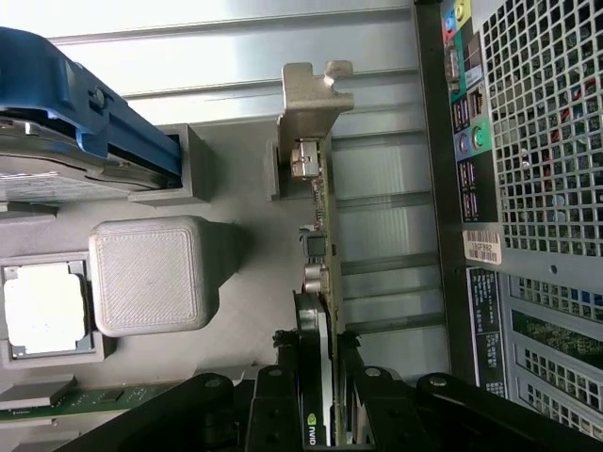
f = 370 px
From where the picture was taken, the spot at pixel x=369, y=109 is about 23.6 centimetres away.
Given the spot at pixel x=537, y=32 and the spot at pixel x=382, y=214, the farther one from the lens is the spot at pixel x=382, y=214.
The vector from the gpu at x=323, y=274 to the spot at pixel x=369, y=109 has a length of 13.2 centimetres.
Along the camera's viewing axis, the gpu at x=323, y=274 is 15.1 centimetres out.
